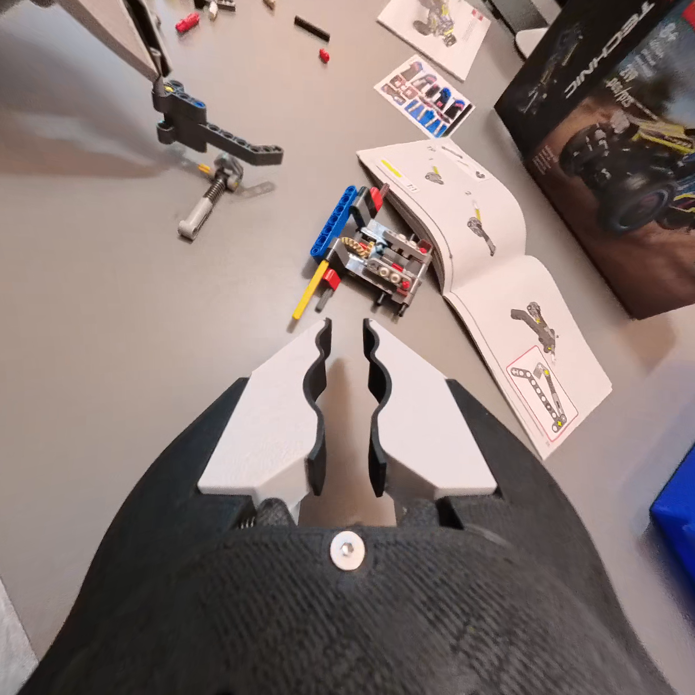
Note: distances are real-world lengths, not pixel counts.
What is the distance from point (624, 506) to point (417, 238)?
9.85 inches

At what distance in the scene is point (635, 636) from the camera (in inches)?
1.73

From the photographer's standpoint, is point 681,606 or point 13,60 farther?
point 681,606

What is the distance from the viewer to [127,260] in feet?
0.520

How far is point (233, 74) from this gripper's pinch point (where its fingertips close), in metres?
0.215

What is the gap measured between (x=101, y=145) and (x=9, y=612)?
0.228 meters

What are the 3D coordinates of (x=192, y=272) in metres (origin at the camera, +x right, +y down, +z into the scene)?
(-0.089, -0.043, 0.167)

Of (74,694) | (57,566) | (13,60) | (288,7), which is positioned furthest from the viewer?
(288,7)

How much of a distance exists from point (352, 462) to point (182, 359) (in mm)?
107

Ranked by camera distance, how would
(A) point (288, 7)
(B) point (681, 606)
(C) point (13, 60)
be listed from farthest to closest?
1. (A) point (288, 7)
2. (B) point (681, 606)
3. (C) point (13, 60)

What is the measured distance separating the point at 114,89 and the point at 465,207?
0.806ft

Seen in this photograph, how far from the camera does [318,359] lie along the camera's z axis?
0.337ft

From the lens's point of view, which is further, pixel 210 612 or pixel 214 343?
pixel 214 343

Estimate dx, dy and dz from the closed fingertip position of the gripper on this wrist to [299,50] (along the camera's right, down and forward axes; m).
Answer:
(-0.040, -0.233, 0.091)

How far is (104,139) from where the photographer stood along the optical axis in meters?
0.172

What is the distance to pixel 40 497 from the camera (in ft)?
0.402

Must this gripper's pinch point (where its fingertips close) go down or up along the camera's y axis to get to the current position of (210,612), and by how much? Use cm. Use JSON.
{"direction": "down", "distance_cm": 5.3}

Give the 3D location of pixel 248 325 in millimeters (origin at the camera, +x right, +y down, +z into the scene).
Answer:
(-57, -12, 169)

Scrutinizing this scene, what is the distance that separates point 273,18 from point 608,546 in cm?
47.9

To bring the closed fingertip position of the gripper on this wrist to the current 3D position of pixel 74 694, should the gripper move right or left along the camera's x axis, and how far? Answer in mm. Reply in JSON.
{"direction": "left", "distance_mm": 34}

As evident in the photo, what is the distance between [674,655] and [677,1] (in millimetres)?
422

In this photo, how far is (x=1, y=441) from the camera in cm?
12.3

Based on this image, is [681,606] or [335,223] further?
[681,606]

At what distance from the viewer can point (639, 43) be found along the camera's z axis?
205 mm

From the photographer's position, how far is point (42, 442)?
0.127 metres

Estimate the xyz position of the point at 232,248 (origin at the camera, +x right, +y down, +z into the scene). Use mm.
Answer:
(-70, -61, 178)

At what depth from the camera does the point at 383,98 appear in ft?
0.848
